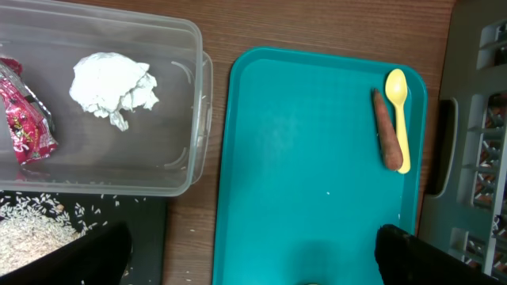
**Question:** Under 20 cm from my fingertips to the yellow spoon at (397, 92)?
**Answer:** No

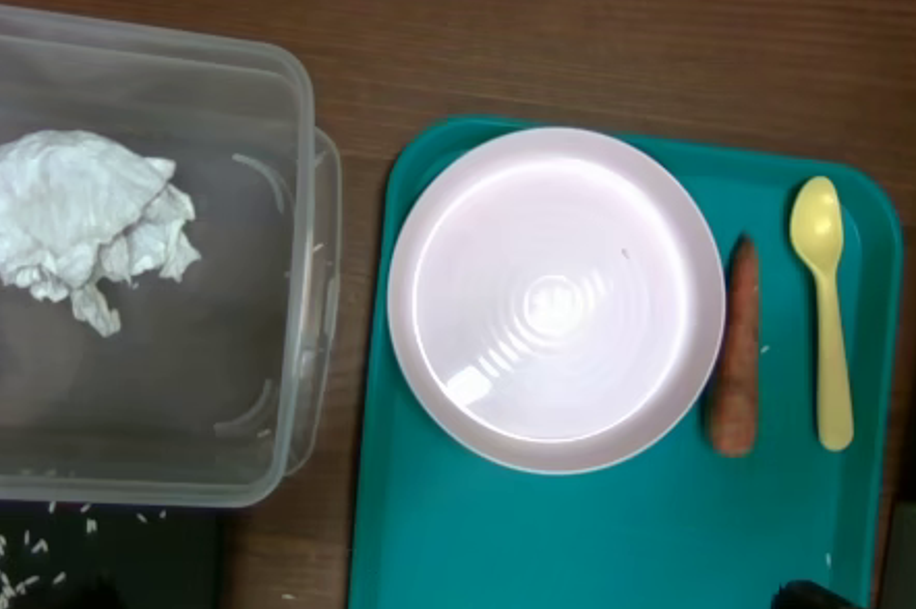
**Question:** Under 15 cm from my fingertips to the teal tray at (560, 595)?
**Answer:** No

